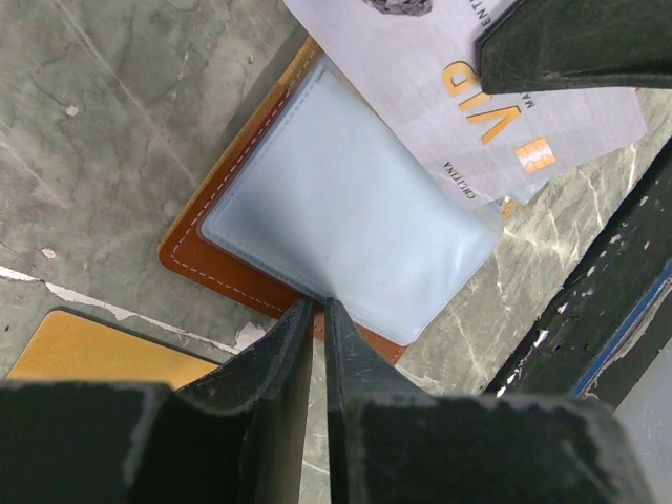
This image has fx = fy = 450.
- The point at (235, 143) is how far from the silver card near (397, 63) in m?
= 0.047
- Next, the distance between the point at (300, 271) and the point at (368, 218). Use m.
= 0.026
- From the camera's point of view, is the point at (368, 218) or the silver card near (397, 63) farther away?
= point at (368, 218)
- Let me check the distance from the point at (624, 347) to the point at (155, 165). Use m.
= 0.266
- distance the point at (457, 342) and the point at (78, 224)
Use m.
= 0.153
